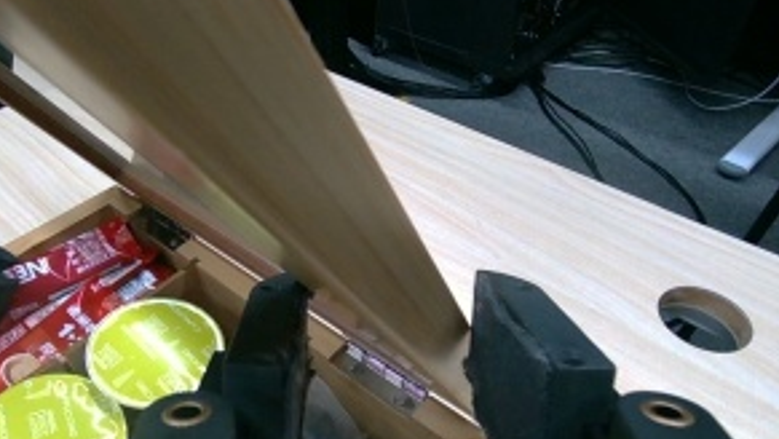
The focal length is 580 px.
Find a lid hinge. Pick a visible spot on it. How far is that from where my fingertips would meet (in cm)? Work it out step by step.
Where the fingertips would meet: pixel (385, 312), depth: about 11.2 cm
Lid hinge: pixel (370, 368), depth: about 22.4 cm
Forward = object depth - fingertip depth = 22.4 - 11.2 = 11.2 cm
Right of the fingertips: about 0.3 cm
Down from the fingertips: about 2.8 cm
Total distance = sqrt(forward^2 + right^2 + down^2) = sqrt(11.2^2 + 0.3^2 + 2.8^2) = 11.5 cm
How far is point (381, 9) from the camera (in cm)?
173.4
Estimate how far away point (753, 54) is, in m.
1.720
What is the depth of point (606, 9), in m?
1.876
